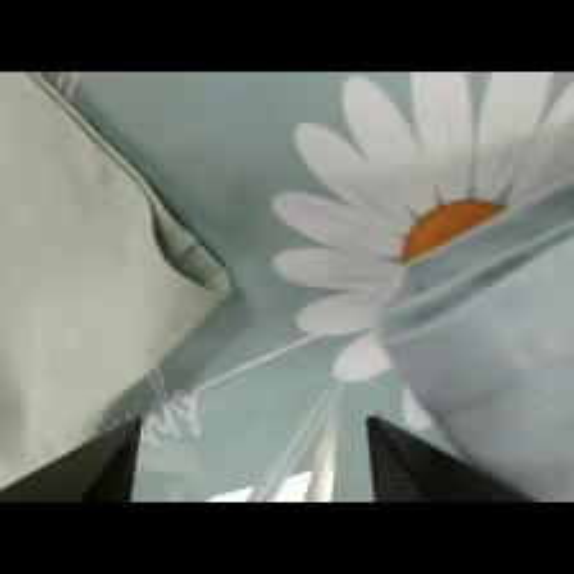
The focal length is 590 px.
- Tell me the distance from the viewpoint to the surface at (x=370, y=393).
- approximately 0.222m
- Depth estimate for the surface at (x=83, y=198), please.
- approximately 0.233m
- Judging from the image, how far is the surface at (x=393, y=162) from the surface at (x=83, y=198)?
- approximately 0.124m
